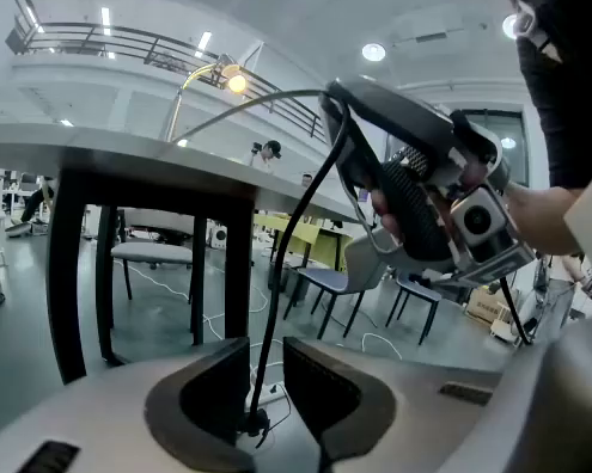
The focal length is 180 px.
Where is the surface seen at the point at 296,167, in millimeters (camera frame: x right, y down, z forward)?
(30, -2053, 5290)

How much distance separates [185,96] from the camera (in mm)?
2188

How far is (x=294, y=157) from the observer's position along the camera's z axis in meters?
4.32

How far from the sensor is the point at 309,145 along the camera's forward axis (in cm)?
405.4

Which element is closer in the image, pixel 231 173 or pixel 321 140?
pixel 231 173

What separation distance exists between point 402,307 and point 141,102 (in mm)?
4701

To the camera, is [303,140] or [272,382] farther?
[303,140]

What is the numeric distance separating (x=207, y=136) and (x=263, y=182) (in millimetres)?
4559

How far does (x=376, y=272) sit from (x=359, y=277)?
14.8 centimetres

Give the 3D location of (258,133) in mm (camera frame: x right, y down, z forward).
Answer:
(-663, -2018, 3230)

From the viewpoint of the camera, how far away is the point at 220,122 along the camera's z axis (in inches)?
114.40

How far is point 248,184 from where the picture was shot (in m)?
0.17

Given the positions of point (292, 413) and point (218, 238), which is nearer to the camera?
point (292, 413)

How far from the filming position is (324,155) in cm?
448.2

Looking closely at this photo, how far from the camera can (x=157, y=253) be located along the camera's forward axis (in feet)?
2.36

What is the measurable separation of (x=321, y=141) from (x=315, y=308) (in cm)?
458.2

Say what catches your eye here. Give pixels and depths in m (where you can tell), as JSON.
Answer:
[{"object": "lamp", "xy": [236, 84], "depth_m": 0.433}, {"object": "desk", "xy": [30, 143]}]

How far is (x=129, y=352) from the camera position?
0.50m
